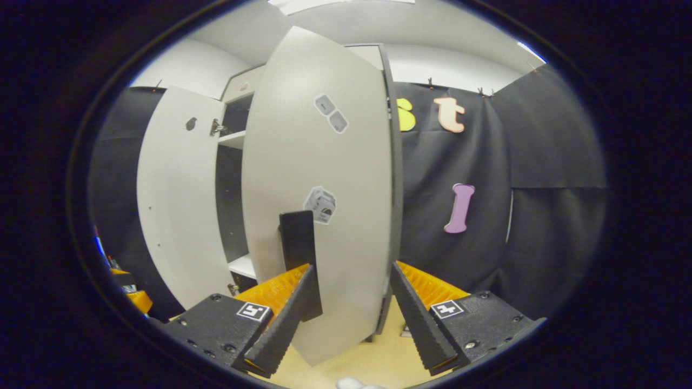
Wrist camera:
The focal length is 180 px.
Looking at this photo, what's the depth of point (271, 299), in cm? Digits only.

8.2

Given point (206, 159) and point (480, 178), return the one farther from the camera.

point (480, 178)

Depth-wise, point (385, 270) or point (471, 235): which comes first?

point (385, 270)

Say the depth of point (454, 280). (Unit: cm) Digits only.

75.0

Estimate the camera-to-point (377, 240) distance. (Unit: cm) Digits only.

30.5

